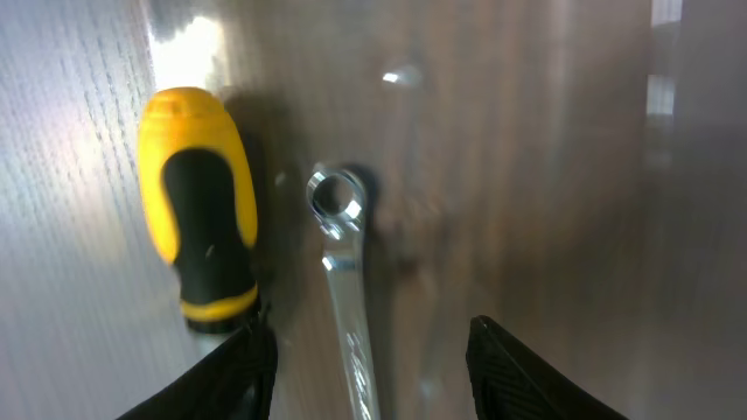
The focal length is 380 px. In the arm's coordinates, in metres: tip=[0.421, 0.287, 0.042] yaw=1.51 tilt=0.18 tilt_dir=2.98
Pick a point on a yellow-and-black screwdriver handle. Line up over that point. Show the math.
Yellow-and-black screwdriver handle: at (193, 165)
Going straight down, the gripper lands at: (368, 268)
Gap right in the image ≈ -0.047 m
Gap up in the image ≈ 0.044 m
Image right, in the arm's axes = (cos(yaw), sin(yaw)) = (cos(1.51), sin(1.51)) = (0.061, 0.998)
Image up, in the arm's axes = (-sin(yaw), cos(yaw)) = (-0.998, 0.061)
Move = gap right × image right + gap up × image up = -0.047 × (0.061, 0.998) + 0.044 × (-0.998, 0.061) = (-0.047, -0.044) m
Target = tip + move = (0.421, 0.287) + (-0.047, -0.044) = (0.374, 0.243) m
Distance to move = √((-0.047)² + (-0.044)²) = 0.064 m
Already lined up (within 0.02 m)? 0.064 ≥ 0.02, so no
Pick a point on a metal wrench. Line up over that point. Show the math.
Metal wrench: at (341, 216)
Going straight down, the gripper lands at: (368, 268)
Gap right in the image ≈ -0.009 m
Gap up in the image ≈ 0.021 m
Image right, in the arm's axes = (cos(yaw), sin(yaw)) = (cos(1.51), sin(1.51)) = (0.061, 0.998)
Image up, in the arm's axes = (-sin(yaw), cos(yaw)) = (-0.998, 0.061)
Move = gap right × image right + gap up × image up = -0.009 × (0.061, 0.998) + 0.021 × (-0.998, 0.061) = (-0.022, -0.008) m
Target = tip + move = (0.421, 0.287) + (-0.022, -0.008) = (0.399, 0.279) m
Distance to move = √((-0.022)² + (-0.008)²) = 0.023 m
Already lined up (within 0.02 m)? 0.023 ≥ 0.02, so no
